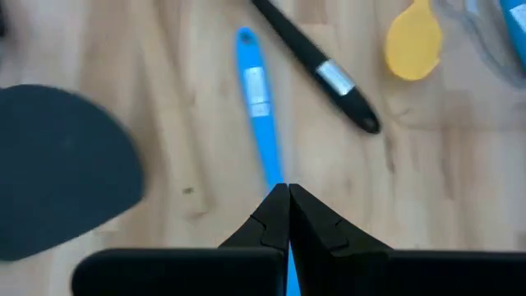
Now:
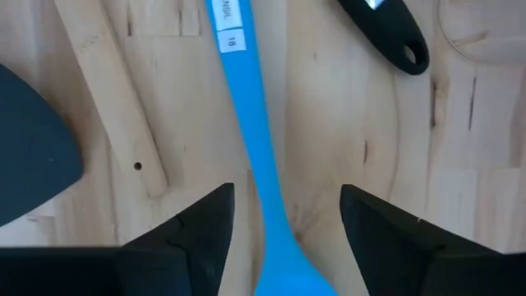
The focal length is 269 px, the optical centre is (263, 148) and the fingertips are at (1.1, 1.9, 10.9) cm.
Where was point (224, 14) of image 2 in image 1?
[255, 95]
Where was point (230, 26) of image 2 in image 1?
[258, 102]
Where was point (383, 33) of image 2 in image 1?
[352, 109]
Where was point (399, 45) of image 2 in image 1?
[363, 116]
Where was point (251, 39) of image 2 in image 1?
[271, 110]
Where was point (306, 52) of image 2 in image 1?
[305, 122]
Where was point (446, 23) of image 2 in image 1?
[390, 105]
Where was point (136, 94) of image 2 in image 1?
[193, 140]
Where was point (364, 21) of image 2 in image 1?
[341, 102]
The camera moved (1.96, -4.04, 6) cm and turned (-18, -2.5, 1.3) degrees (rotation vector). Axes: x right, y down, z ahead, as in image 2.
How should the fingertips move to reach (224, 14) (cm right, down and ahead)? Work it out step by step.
Match in image 1: (255, 95)
Lens distortion: small
Without the rotation = (255, 95) rotated by (18, 2.5, -1.3) degrees = (264, -2)
Disparity in x = 264 - 224 = 40 px
Pixels from centre = 264 - 263 = 1 px
Depth = (focal length * move right - pixels from centre * move ahead) / disparity = (269 * 1.96 - 1 * 6) / 40 = (527.24 - 6) / 40 = 521.24 / 40 = 13.0 cm
Right of the camera = (x - centre x) * depth / focal length = (224 - 263) * 13.0 / 269 = -1.9 cm
Down from the camera = (y - centre y) * depth / focal length = (14 - 148) * 13.0 / 269 = -6.5 cm
From the fingertips = (right, down, depth) - fingertips = (-1.9, -6.5, 13.0) - (1.1, 1.9, 10.9) = (-3.0, -8.4, 2.1) cm
Is that point where the fingertips would close? no
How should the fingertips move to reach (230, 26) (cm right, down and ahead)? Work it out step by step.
Match in image 1: (258, 102)
Lens distortion: small
Without the rotation = (258, 102) rotated by (18, 2.5, -1.3) degrees = (268, 7)
Disparity in x = 268 - 230 = 38 px
Pixels from centre = 268 - 263 = 5 px
Depth = (focal length * move right - pixels from centre * move ahead) / disparity = (269 * 1.96 - 5 * 6) / 38 = (527.24 - 30) / 38 = 497.24 / 38 = 13.1 cm
Right of the camera = (x - centre x) * depth / focal length = (230 - 263) * 13.1 / 269 = -1.6 cm
Down from the camera = (y - centre y) * depth / focal length = (26 - 148) * 13.1 / 269 = -5.9 cm
From the fingertips = (right, down, depth) - fingertips = (-1.6, -5.9, 13.1) - (1.1, 1.9, 10.9) = (-2.7, -7.8, 2.2) cm
Is that point where the fingertips would close? no
